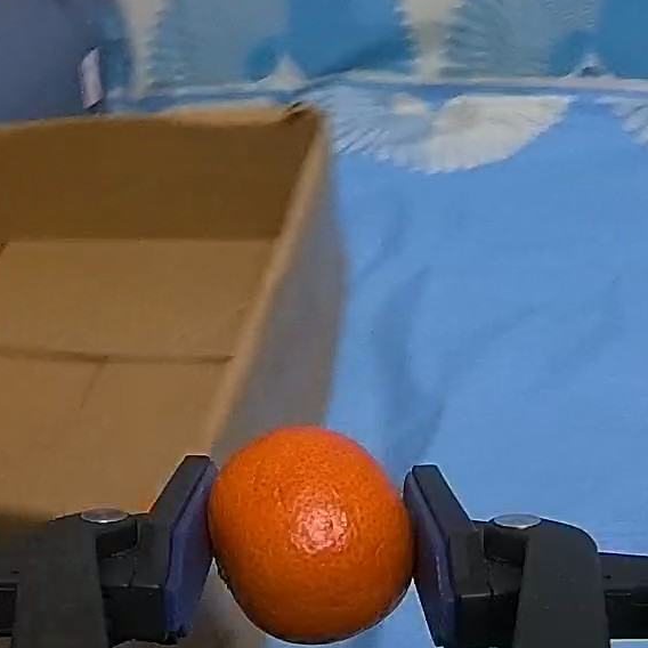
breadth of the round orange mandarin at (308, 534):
0.029 m
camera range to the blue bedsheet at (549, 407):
0.474 m
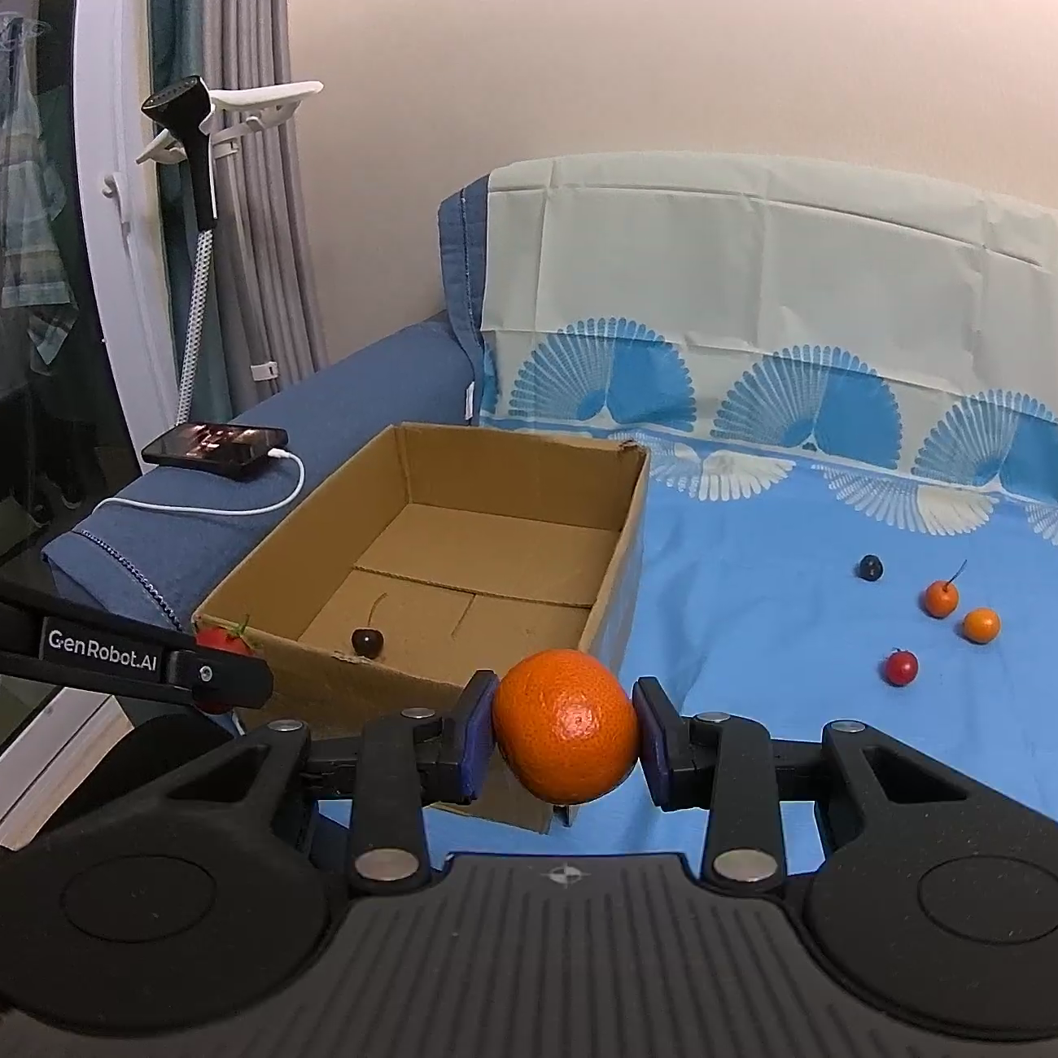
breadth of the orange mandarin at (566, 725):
0.028 m
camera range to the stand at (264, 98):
0.610 m
